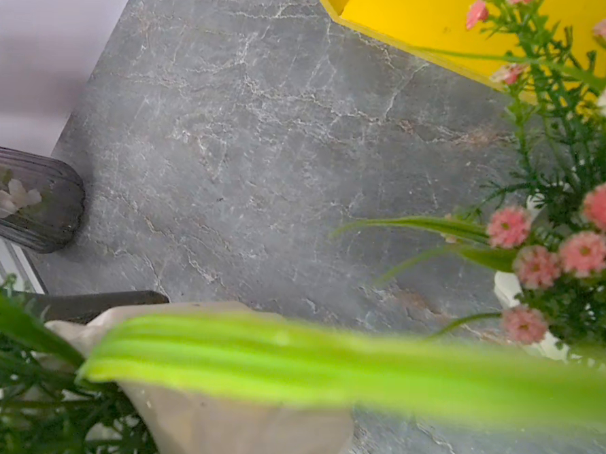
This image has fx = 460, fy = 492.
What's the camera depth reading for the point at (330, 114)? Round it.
around 35 centimeters
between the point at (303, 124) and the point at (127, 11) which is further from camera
the point at (127, 11)
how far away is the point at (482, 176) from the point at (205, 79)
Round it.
around 25 centimeters
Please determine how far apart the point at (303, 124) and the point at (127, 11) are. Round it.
around 28 centimeters
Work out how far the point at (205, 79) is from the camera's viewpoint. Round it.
around 42 centimeters
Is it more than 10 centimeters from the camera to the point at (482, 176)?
yes
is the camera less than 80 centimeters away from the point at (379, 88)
yes
